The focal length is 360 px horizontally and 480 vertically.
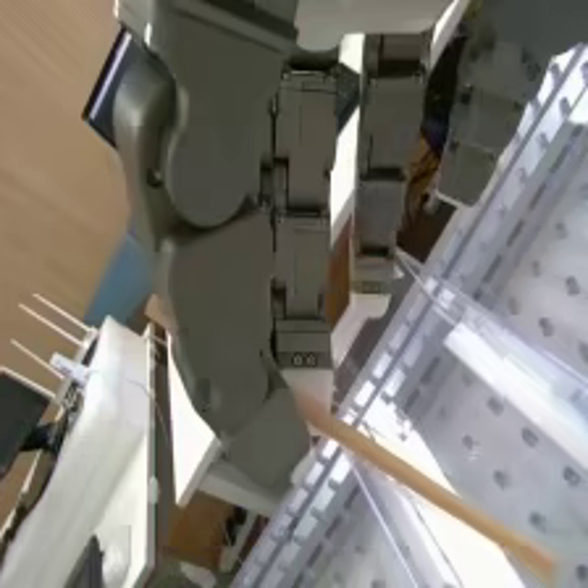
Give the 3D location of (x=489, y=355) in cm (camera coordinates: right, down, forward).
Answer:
(12.8, 3.2, 23.8)

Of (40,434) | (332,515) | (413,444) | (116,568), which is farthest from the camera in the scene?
(40,434)

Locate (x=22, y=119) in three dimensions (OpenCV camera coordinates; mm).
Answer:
(-1603, -760, 2076)

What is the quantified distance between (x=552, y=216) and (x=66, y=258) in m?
2.691

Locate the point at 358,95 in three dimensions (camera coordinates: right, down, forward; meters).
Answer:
(0.115, -0.282, 0.682)

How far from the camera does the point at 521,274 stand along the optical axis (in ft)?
0.839

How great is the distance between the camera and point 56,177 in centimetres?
220.5

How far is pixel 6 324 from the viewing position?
2.325m

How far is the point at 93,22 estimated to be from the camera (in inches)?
81.29

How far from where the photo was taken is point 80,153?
221.4 centimetres

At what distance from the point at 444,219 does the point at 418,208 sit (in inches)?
5.92

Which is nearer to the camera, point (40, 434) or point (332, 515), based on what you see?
point (332, 515)

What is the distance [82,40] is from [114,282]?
1073mm

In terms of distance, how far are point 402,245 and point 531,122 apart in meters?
1.216

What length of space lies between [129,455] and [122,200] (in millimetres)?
1812

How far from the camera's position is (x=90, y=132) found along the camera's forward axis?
2.203 metres

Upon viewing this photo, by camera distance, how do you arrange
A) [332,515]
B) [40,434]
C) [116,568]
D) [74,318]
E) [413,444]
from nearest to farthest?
1. [413,444]
2. [332,515]
3. [116,568]
4. [40,434]
5. [74,318]

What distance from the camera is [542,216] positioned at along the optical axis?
0.262m

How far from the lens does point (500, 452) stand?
0.719 feet

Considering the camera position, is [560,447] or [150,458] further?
[150,458]

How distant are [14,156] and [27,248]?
1.386ft

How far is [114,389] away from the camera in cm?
90.4

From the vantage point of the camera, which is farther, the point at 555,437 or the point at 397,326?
the point at 397,326
